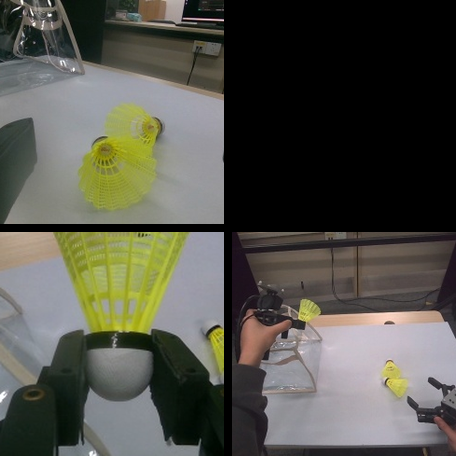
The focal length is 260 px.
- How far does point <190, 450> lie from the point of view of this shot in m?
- 0.359 m
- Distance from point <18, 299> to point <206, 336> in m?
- 0.300 m
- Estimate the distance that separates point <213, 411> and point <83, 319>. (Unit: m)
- 0.334 m
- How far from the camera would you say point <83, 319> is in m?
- 0.391 m
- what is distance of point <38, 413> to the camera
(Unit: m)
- 0.062 m
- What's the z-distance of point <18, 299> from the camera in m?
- 0.374 m
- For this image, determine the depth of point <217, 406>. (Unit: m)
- 0.068 m
